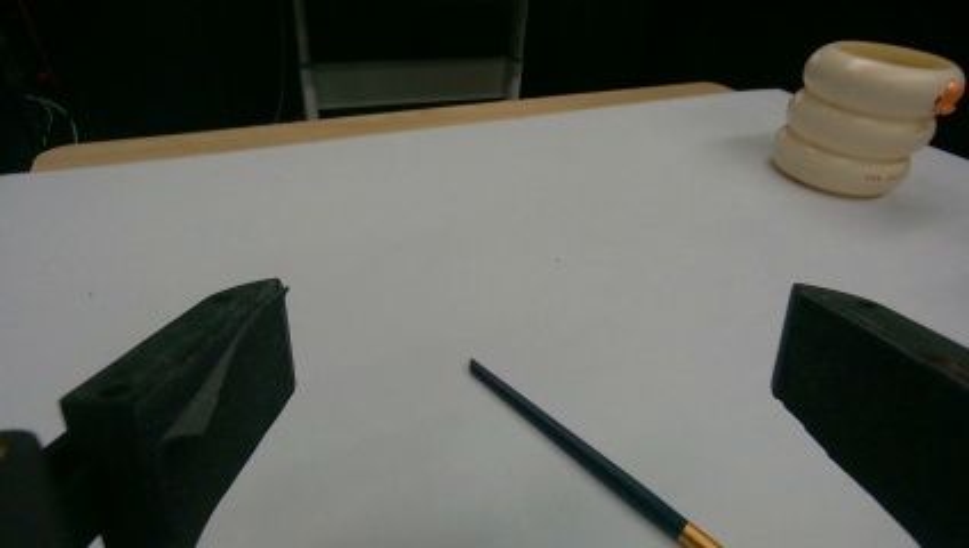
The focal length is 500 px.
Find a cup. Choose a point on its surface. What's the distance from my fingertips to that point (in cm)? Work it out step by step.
Where the fingertips would meet: pixel (527, 307), depth ≈ 11.4 cm
Cup: pixel (869, 101), depth ≈ 35.7 cm
Ahead = object depth − fingertip depth = 35.7 − 11.4 = 24.3 cm
Right of the fingertips ≈ 26.9 cm
Down from the fingertips ≈ -13.3 cm
Total distance = √(ahead² + right² + down²) = √(24.3² + 26.9² + (-13.3)²) = 38.6 cm
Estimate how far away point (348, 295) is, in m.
0.263
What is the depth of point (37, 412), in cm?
19.2
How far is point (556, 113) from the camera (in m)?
0.558
